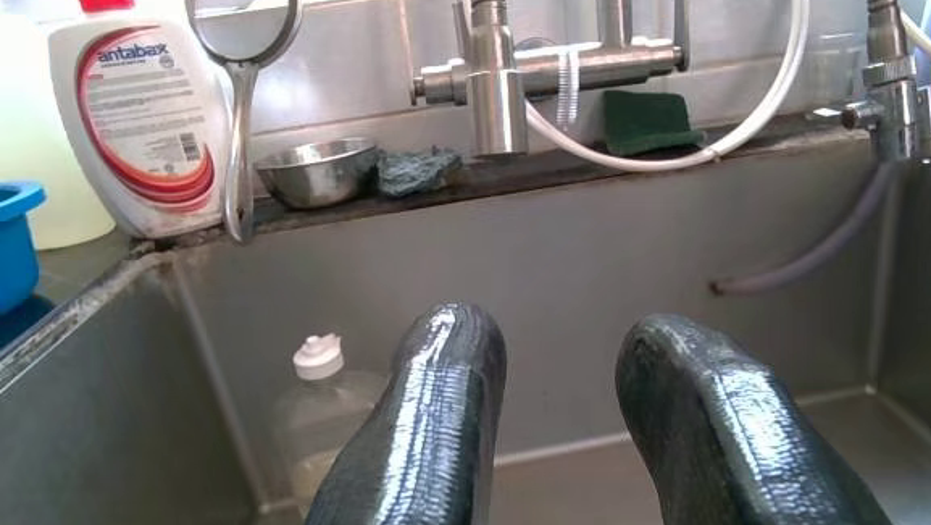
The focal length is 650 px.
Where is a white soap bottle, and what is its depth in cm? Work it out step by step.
Pixel: (141, 104)
Edge pixels: (55, 96), (199, 48)
Size in the image = √((199 - 55)² + (96 - 48)²) = 152 px
Real size ≈ 8.7 cm
Distance from the camera = focal length × real size / size in the image = 650 × 8.7 / 152 = 37.2 cm
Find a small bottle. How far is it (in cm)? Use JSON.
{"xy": [331, 399], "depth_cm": 40.2}
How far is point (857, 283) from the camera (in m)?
0.504
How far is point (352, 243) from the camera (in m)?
0.434
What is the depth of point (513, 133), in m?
0.253
